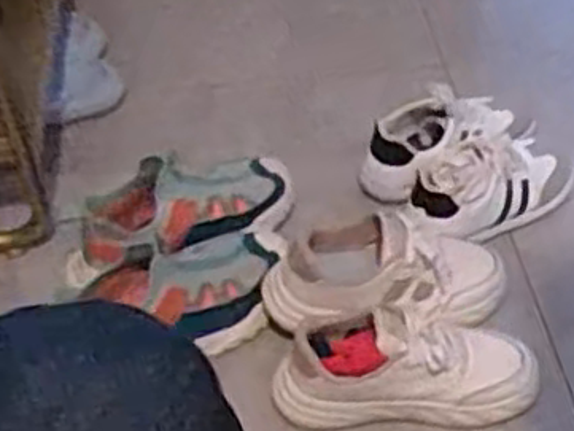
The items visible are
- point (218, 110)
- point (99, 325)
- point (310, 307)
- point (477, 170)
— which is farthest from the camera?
point (218, 110)

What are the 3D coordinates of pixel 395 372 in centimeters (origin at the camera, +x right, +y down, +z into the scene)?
(9.7, 14.1, 89.3)

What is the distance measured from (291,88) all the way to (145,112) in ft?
0.630

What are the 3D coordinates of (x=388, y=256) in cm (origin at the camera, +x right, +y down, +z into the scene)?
(9.7, 3.9, 95.1)

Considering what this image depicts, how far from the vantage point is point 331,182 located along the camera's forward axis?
4.119ft

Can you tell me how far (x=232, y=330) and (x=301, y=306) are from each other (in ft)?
0.257

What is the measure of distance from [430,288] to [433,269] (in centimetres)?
2.0

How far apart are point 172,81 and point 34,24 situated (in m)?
0.442

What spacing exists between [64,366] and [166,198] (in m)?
0.586

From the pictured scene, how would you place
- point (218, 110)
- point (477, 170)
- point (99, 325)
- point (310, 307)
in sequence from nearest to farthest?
point (99, 325)
point (310, 307)
point (477, 170)
point (218, 110)

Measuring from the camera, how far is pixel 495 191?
42.59 inches

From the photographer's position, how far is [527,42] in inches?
58.53

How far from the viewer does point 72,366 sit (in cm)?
47.9

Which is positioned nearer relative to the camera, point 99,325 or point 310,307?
point 99,325

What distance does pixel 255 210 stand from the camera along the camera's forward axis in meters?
1.101

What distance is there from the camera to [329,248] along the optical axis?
1024 millimetres

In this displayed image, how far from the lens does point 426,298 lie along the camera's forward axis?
0.974m

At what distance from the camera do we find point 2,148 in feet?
3.597

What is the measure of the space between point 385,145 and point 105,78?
438mm

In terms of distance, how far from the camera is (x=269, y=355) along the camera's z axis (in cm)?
105.6

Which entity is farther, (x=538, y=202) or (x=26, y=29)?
(x=538, y=202)

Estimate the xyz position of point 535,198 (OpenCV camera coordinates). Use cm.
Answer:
(28.1, -1.9, 110.9)

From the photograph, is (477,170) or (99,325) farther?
(477,170)
